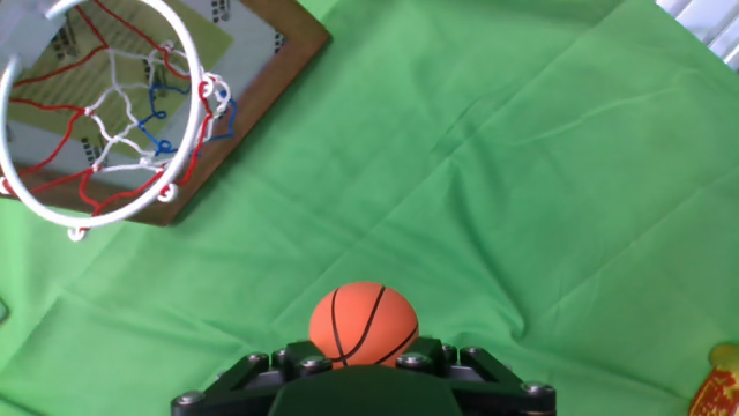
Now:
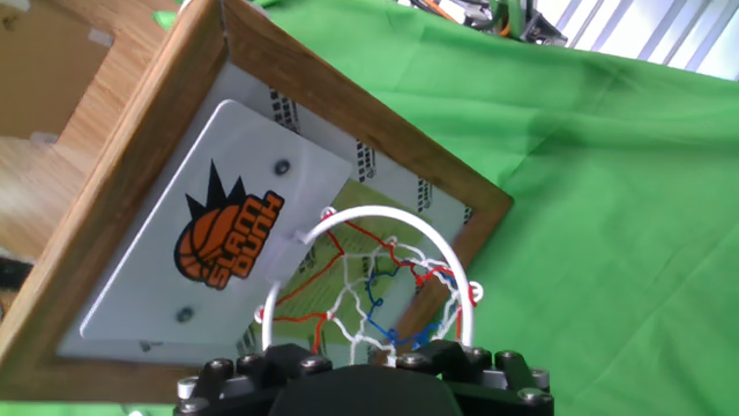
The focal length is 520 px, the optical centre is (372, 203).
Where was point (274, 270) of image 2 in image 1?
[10, 42]
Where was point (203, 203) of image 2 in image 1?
out of view
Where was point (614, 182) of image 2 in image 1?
[428, 27]
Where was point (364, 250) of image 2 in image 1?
[139, 49]
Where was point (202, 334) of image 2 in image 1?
out of view
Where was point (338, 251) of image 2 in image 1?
[101, 43]
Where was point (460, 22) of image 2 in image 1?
out of view
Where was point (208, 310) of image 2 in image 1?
out of view
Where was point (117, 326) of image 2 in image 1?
out of view
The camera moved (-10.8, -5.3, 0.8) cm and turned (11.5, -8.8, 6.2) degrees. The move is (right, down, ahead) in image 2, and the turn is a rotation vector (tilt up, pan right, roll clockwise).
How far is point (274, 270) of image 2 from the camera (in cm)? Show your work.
In image 1: (10, 42)
Lens distortion: small
Corrected for the turn = (10, 42) rotated by (-11.5, 8.8, -6.2) degrees = (119, 191)
Parallax in x = 119 - 274 = -155 px
Pixels from centre = 119 - 372 = -253 px
Depth = (focal length × move right - pixels from centre × move ahead) / parallax = (520 × (-10.8) - (-253) × 0.8) / (-155) = (-5616 - (-202.4)) / (-155) = -5413.6 / (-155) = 34.9 cm
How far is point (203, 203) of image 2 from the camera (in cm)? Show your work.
In image 1: out of view, so can't triangulate
Depth ≈ 30.3 cm
